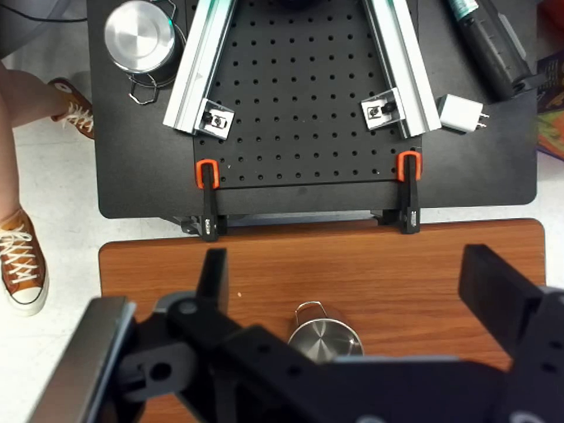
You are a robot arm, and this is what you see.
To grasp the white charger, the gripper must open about 0.055 m.
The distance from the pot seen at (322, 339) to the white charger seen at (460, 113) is 0.349 m.
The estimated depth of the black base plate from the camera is 0.580 m.
